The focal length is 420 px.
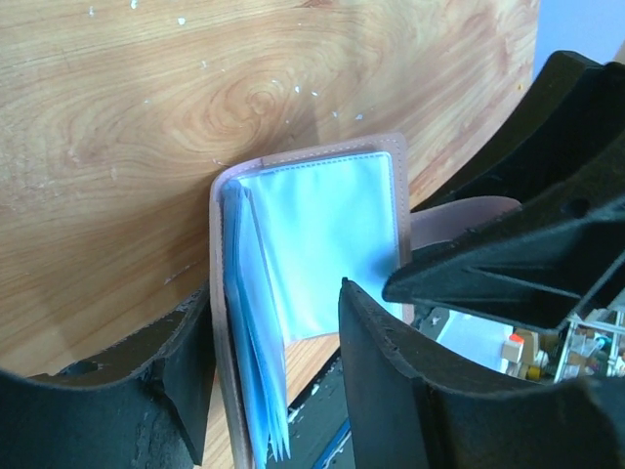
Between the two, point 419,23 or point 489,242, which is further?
point 419,23

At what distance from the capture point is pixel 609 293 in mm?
184

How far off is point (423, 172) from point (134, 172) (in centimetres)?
25.4

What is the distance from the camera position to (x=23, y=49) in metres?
0.104

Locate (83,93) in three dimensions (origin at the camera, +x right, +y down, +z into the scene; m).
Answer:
(-0.067, -0.041, 0.118)

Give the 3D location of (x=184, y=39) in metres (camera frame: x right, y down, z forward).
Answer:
(-0.044, -0.067, 0.143)

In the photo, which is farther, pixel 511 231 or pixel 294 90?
pixel 294 90

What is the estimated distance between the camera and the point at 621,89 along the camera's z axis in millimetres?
169

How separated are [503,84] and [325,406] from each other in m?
0.412

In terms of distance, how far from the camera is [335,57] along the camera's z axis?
0.715ft

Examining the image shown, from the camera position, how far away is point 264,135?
185 millimetres

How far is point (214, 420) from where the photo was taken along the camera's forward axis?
192 millimetres

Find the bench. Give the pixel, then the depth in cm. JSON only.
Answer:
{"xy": [59, 147], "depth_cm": 11.6}

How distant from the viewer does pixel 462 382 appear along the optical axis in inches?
2.64

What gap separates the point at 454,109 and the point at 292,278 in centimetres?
27.0

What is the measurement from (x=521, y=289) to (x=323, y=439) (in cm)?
17.0

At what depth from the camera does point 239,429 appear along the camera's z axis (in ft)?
0.421

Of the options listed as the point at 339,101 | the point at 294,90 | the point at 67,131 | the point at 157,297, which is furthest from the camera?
the point at 339,101

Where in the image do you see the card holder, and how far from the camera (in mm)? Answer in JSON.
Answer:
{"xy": [322, 225], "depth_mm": 169}
